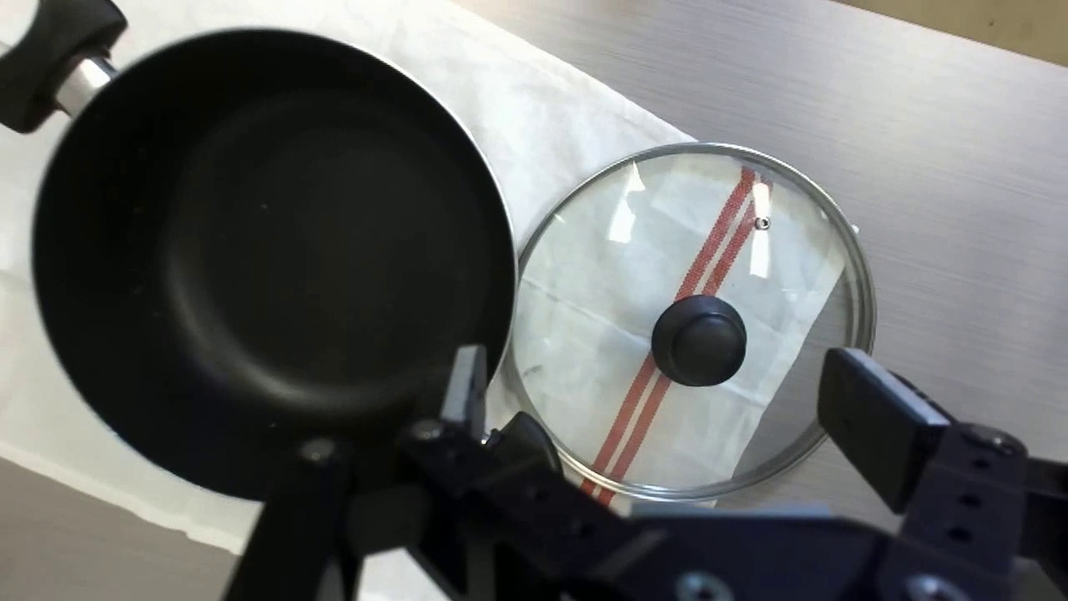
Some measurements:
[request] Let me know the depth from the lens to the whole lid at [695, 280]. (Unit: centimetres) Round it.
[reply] 42cm from the camera.
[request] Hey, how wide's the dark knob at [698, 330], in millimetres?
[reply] Looks like 56mm.
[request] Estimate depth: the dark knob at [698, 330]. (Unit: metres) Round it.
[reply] 0.37m.
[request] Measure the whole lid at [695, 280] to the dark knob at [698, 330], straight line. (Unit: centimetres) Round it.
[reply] roughly 6cm
